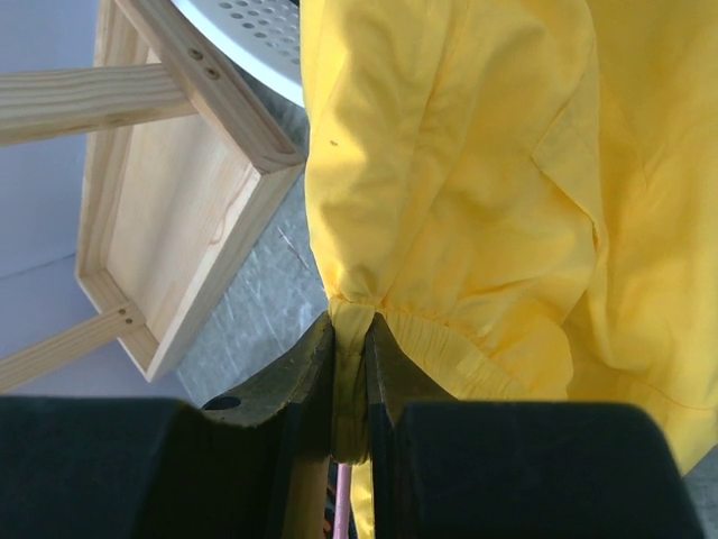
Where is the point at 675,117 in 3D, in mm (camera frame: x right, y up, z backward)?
(151, 73, -213)

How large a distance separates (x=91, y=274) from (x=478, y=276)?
78.6 cm

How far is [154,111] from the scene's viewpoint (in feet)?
1.147

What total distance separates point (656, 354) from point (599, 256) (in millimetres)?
62

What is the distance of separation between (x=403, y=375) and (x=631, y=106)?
209mm

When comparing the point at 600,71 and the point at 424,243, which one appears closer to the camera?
the point at 424,243

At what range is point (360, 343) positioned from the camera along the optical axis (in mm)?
127

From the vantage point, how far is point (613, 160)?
227 mm

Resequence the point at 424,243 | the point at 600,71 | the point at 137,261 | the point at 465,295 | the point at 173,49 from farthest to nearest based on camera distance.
the point at 137,261 → the point at 173,49 → the point at 600,71 → the point at 465,295 → the point at 424,243

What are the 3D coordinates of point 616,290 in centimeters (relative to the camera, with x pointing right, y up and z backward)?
(13.7, -1.3, -24.1)

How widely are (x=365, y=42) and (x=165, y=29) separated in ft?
1.061

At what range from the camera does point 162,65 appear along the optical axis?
14.60 inches

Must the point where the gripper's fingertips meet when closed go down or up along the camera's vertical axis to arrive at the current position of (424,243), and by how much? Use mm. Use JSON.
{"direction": "up", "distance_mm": 28}

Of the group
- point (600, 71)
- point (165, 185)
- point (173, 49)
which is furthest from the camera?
point (165, 185)

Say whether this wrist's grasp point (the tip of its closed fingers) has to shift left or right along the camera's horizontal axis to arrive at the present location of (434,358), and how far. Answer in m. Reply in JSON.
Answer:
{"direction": "right", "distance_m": 0.033}

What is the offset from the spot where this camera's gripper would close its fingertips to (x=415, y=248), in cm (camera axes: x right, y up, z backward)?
(2.4, 2.5, -1.9)

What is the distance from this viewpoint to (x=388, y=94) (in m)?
0.139

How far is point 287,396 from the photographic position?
0.259 feet

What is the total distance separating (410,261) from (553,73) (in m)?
0.096

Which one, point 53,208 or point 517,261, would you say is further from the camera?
point 53,208

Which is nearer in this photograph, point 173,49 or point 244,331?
point 173,49

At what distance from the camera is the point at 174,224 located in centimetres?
57.0

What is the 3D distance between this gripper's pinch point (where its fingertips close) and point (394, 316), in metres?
0.019

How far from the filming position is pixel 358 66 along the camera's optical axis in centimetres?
13.3

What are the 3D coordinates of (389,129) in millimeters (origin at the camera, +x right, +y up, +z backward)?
(7, 43, -140)

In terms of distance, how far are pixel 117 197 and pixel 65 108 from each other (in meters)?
0.364

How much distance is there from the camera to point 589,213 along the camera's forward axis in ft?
0.684
